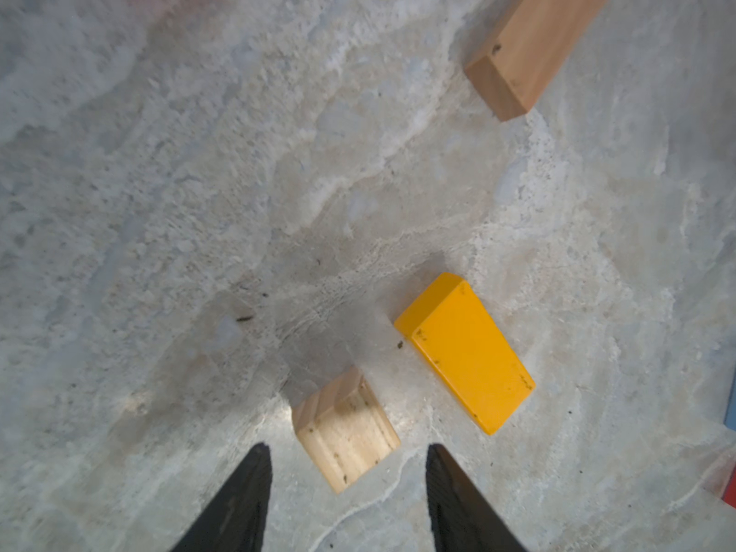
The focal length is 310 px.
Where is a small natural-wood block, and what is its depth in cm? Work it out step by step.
Location: (345, 428)
Opposite edges: (319, 390), (372, 467)
Size in pixels = √((372 - 319)² + (467 - 390)²) = 93 px
Real size ≈ 3.3 cm
Distance from the camera = focal length × real size / size in pixels = 310 × 3.3 / 93 = 11.0 cm
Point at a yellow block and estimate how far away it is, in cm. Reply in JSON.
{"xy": [464, 351], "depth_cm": 11.5}
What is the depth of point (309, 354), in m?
0.11
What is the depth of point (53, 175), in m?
0.08
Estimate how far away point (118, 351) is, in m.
0.10
